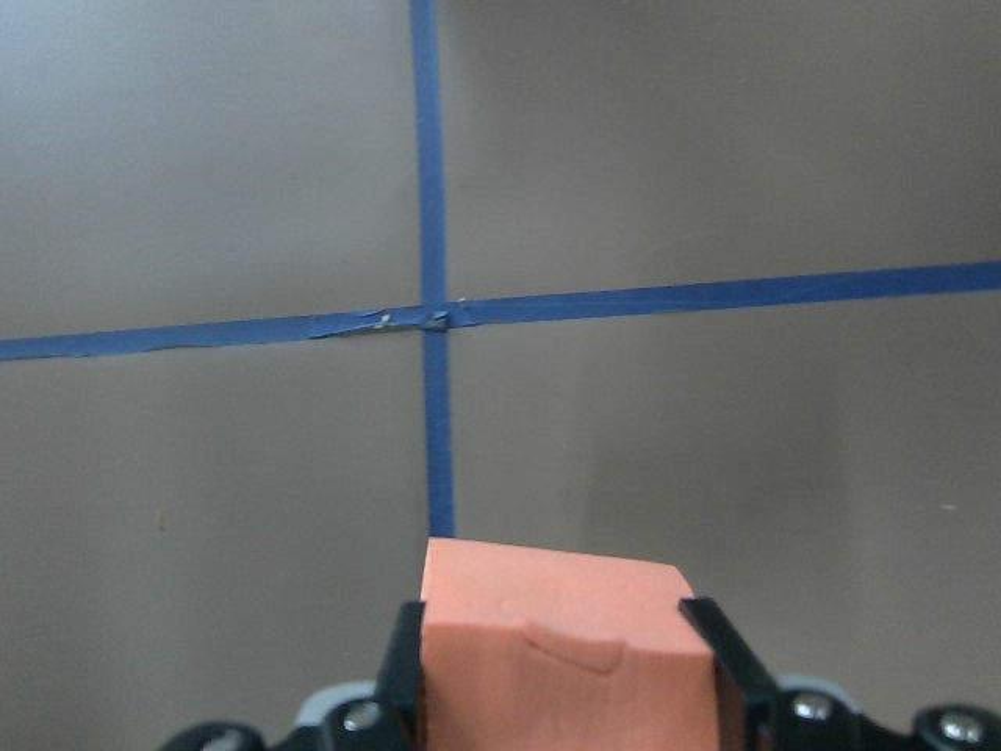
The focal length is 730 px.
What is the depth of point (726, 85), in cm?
26.5
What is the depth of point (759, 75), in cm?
26.3
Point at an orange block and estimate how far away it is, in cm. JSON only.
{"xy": [554, 650], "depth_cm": 13.3}
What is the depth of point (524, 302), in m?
0.269
